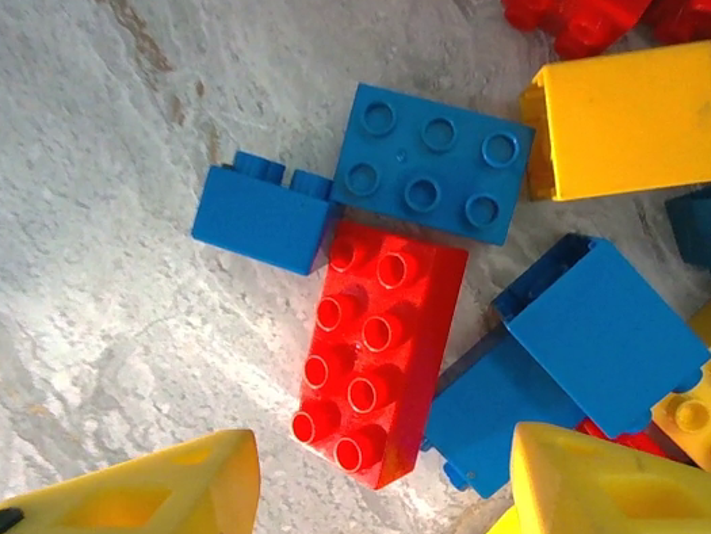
Need the farther of the point at (424, 385) and the yellow brick at (629, 115) from the camera. Answer: the point at (424, 385)
What's the depth to the red eight-stud brick at (378, 353)? Answer: 5.3 inches
Which of the two, the blue six-stud brick at (432, 164) or the point at (190, 385), is further from the camera? Answer: the point at (190, 385)
Taking depth into account, what's the distance between the red eight-stud brick at (378, 353) and the yellow brick at (629, 115)? Answer: 3.2 inches
